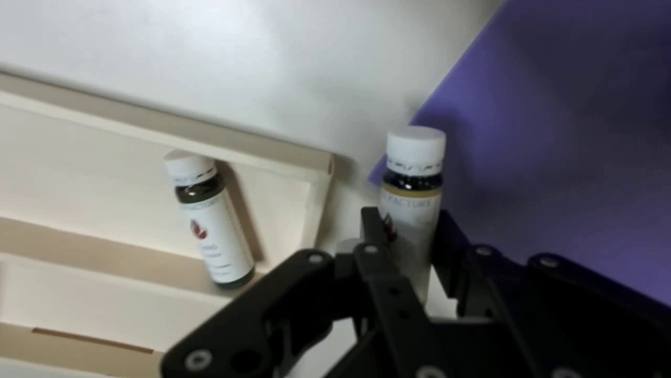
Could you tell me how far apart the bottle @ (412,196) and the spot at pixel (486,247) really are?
around 32 mm
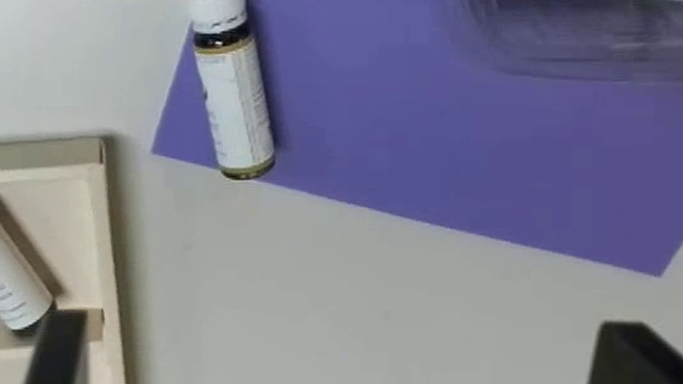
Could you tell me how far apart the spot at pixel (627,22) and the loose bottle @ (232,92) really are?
around 161 mm
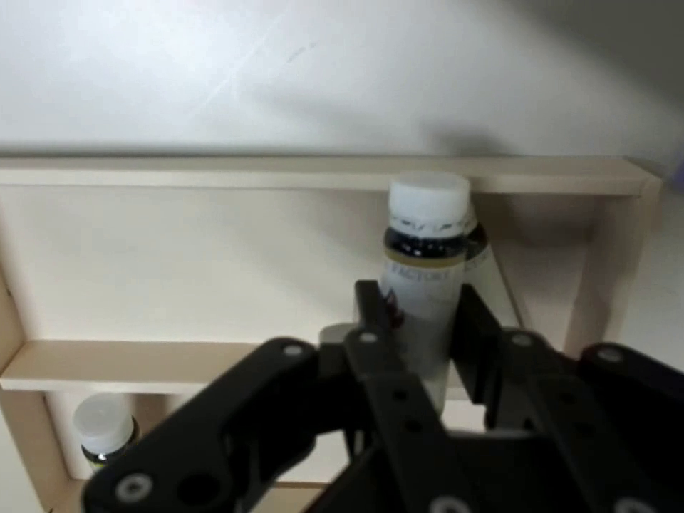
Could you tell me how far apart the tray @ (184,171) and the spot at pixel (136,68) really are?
around 45 mm
